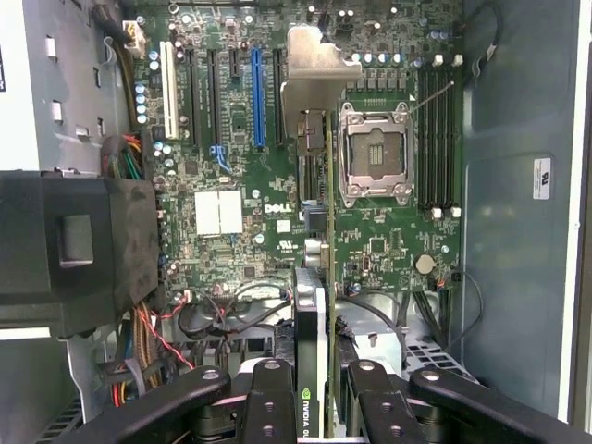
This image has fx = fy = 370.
Let me know the depth of the spot at pixel x=503, y=291. Report lengths in cm.
31.4 centimeters

Let me know the depth of the spot at pixel x=367, y=197. Report lengths in cm.
37.1 centimeters

Let me know the depth of the spot at pixel x=71, y=66. Report lengths in cm.
24.6 centimeters

Let me know the depth of the spot at pixel x=441, y=104. Report lengths in cm.
36.4 centimeters

Let me know the depth of the spot at pixel x=550, y=333. Report lengths in cm.
25.4 centimeters

Let me know the depth of the spot at pixel x=501, y=286. Report lengths in cm.
31.7 centimeters

In this picture, how far from the camera is the spot at pixel x=45, y=80, in cm?
21.6 centimeters

